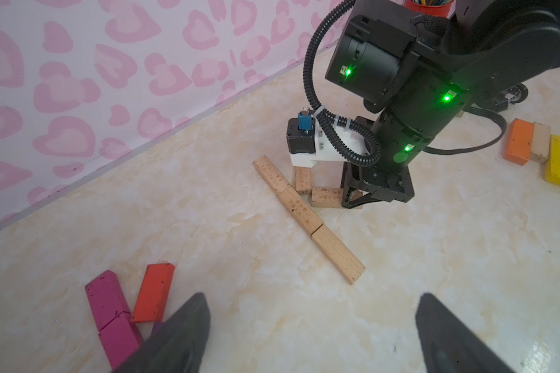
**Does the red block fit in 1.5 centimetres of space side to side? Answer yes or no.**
no

